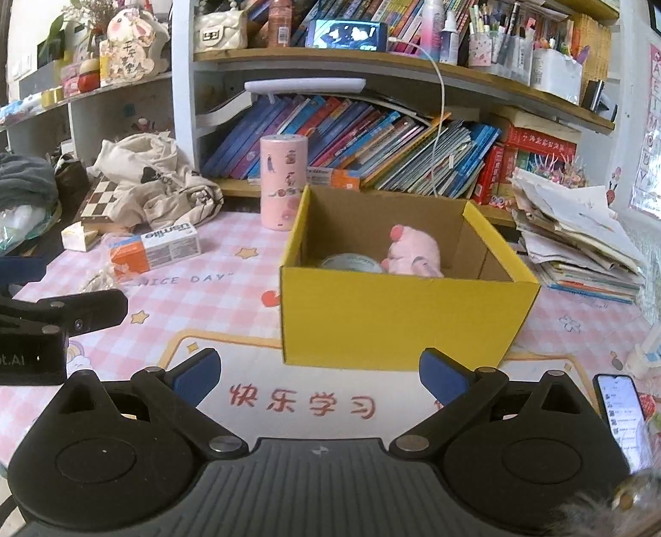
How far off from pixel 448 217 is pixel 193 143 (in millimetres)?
499

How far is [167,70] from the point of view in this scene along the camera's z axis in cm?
53.8

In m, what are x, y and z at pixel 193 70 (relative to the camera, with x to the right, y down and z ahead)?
(-0.266, -0.396, 0.500)

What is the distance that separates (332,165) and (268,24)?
332mm

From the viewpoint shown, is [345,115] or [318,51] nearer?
[318,51]

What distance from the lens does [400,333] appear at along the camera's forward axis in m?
0.284

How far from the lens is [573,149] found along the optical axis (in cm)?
57.4

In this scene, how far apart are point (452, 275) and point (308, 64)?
0.514 m

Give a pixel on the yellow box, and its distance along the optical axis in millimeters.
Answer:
(406, 313), 271 millimeters

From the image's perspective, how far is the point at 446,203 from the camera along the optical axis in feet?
1.428

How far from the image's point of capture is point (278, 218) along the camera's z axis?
55.7cm

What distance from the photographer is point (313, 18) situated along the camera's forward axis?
1.608 ft

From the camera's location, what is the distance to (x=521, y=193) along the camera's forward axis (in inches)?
21.36

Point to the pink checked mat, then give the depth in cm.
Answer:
[209,298], 39.6 cm

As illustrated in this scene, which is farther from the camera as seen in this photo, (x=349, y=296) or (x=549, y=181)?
(x=549, y=181)

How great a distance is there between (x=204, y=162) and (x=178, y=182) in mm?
143

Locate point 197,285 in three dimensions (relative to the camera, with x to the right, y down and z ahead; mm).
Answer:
(-185, 23, 417)

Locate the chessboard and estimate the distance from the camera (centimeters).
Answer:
(99, 199), 51.9 centimeters

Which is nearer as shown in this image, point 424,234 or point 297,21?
point 424,234

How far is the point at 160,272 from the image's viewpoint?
43.6cm
